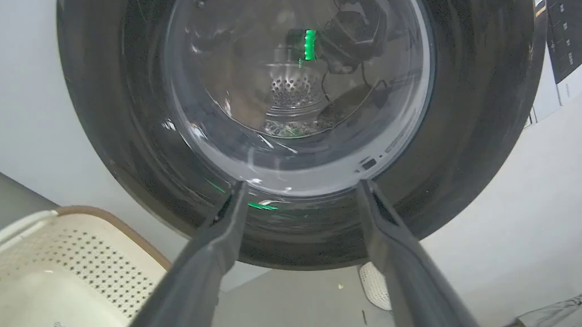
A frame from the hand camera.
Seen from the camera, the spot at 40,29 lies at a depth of 13 in.
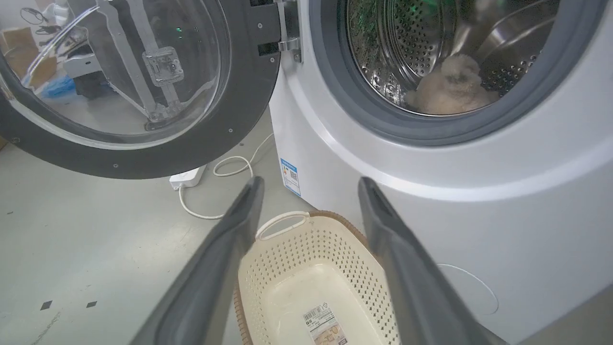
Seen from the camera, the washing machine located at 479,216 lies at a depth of 12 in.
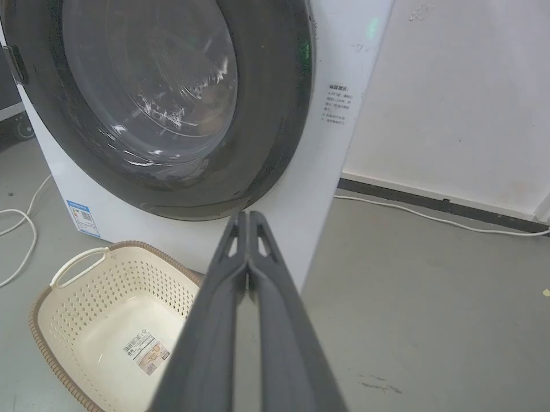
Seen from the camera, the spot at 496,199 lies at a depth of 37 in.
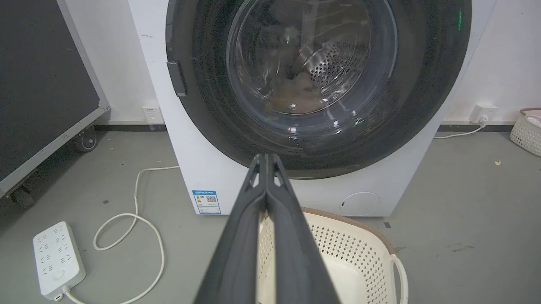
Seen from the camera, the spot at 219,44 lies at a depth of 14 in.
